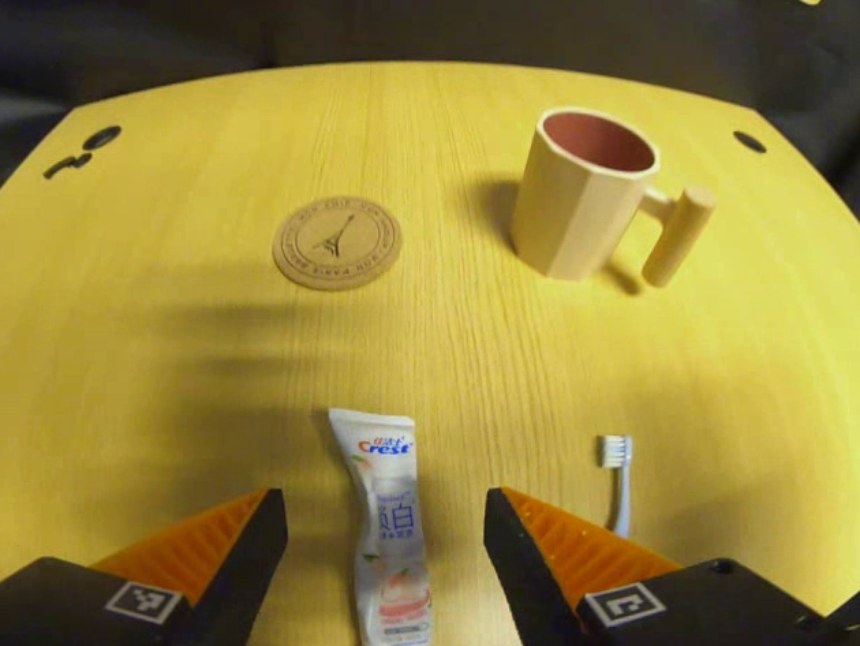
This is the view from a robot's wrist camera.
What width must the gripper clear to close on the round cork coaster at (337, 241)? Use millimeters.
About 92 millimeters.
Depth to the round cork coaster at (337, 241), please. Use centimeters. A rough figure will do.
About 31 centimeters.
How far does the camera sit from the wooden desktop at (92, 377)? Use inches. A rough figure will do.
About 10 inches.
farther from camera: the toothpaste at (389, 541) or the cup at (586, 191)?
The cup.
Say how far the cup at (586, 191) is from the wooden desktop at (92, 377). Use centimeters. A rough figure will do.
About 34 centimeters.
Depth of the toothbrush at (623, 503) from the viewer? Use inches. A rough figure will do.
About 8 inches.
